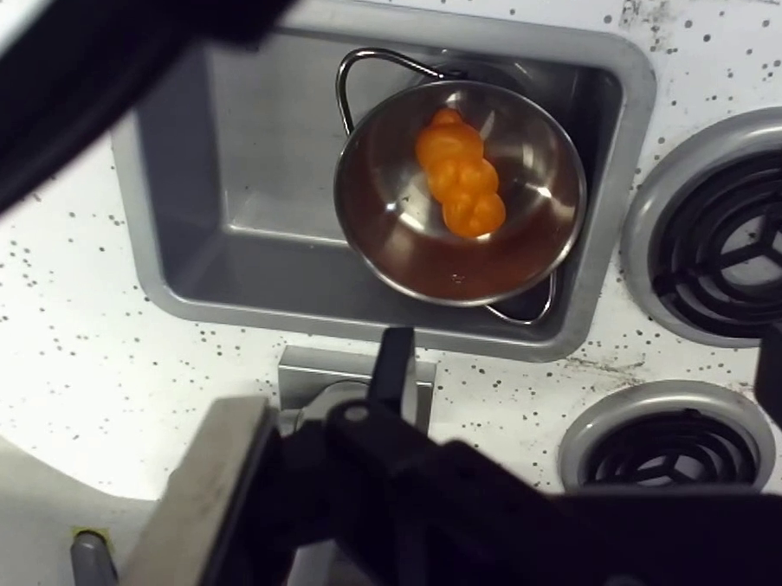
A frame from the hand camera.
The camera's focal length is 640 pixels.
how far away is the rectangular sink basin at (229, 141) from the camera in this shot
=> 383 millimeters.
